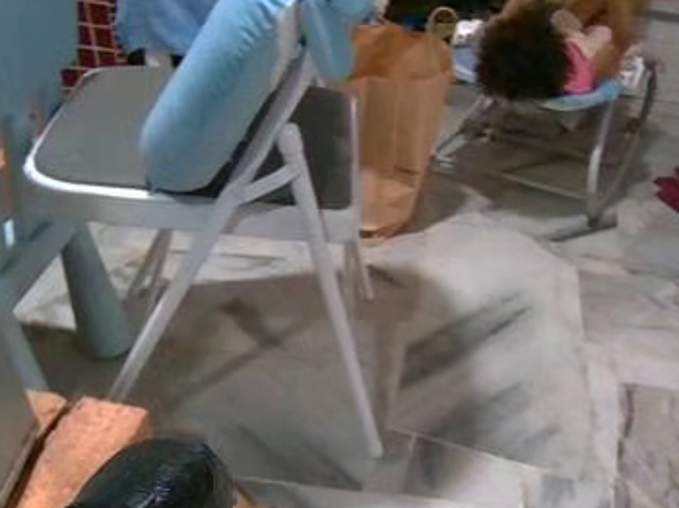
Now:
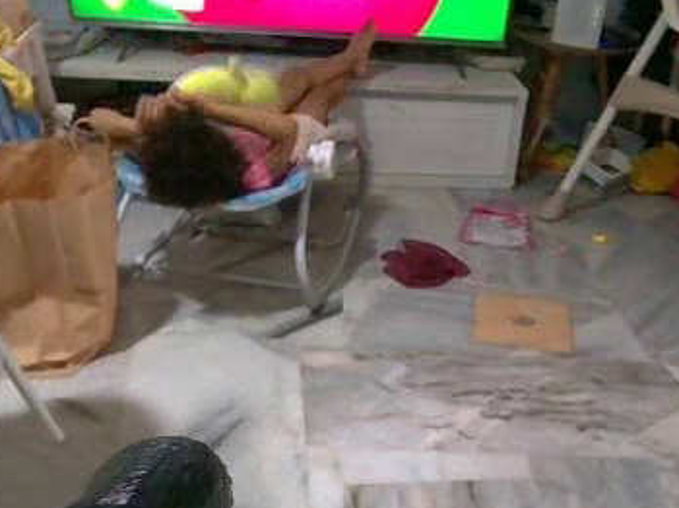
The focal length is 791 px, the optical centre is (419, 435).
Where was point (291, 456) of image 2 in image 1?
[571, 348]
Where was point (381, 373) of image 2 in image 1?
[653, 289]
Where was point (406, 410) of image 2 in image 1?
[677, 326]
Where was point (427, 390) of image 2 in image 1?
out of view
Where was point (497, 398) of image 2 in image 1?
out of view
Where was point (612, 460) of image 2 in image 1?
out of view
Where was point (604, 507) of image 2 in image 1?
out of view
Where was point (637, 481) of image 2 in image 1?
out of view
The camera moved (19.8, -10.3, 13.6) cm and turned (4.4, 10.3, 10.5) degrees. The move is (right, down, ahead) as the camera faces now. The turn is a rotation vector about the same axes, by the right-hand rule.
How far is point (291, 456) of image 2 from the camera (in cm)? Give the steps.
Same point in image 1: (571, 348)
Lens distortion: small
Without the rotation = (571, 348) rotated by (-4.4, -10.3, -10.5) degrees = (415, 397)
Parallax in x = 415 − 291 = 124 px
Pixels from centre = 415 − 419 = -4 px
Depth = (focal length × move right − pixels from centre × move ahead) ÷ parallax = (791 × 19.8 − (-4) × 13.6) ÷ 124 = (15661.8 − (-54.4)) ÷ 124 = 15716.2 ÷ 124 = 126.7 cm
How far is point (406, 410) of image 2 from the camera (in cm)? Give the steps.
Same point in image 1: (677, 326)
Lens distortion: small
Without the rotation = (677, 326) rotated by (-4.4, -10.3, -10.5) degrees = (509, 360)
Parallax in x = 509 − 406 = 103 px
Pixels from centre = 509 − 419 = 90 px
Depth = (focal length × move right − pixels from centre × move ahead) ÷ parallax = (791 × 19.8 − 90 × 13.6) ÷ 103 = (15661.8 − 1224) ÷ 103 = 14437.8 ÷ 103 = 140.2 cm
